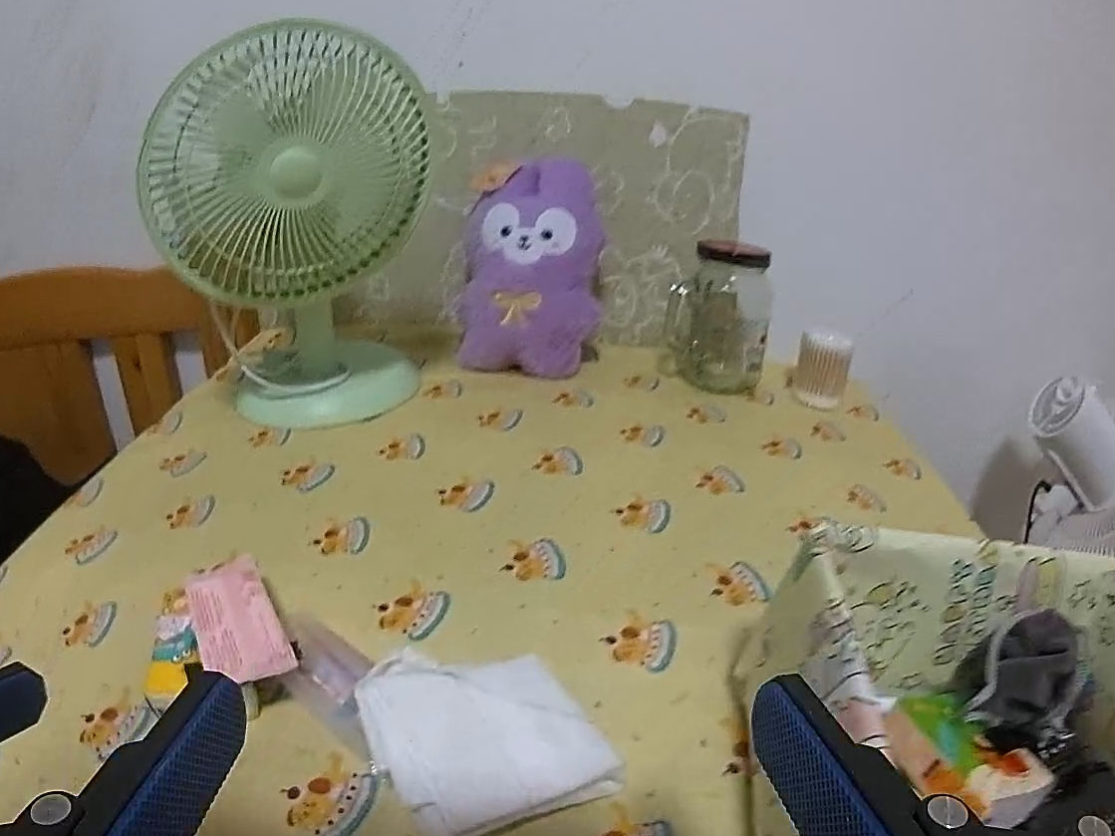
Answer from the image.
Q1. If the purple plush toy were moved halfway toward the green desk fan, would it then be right of the green desk fan in the camera's view?
A1. yes

Q2. A point further along the ray from the purple plush toy past the green desk fan lies on which side of the green desk fan, left or right?
A2. left

Q3. At a constant speed, which of the purple plush toy or the green desk fan would the camera reach later if heading straight for it?
A3. the purple plush toy

